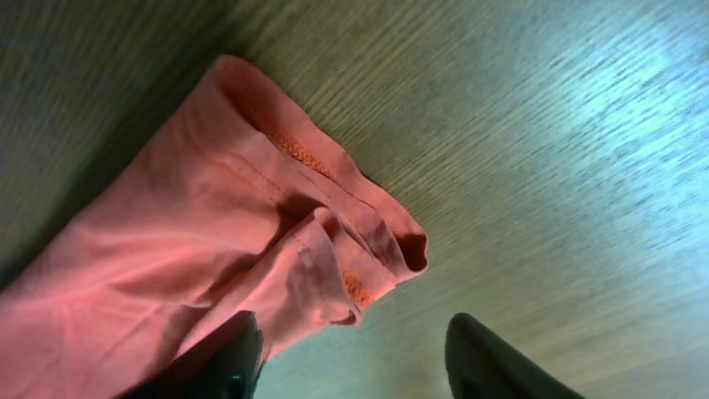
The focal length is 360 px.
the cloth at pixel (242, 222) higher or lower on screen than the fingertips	Higher.
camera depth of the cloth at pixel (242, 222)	15.8 centimeters.
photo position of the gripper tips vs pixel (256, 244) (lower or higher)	Lower.
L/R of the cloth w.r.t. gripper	Left.
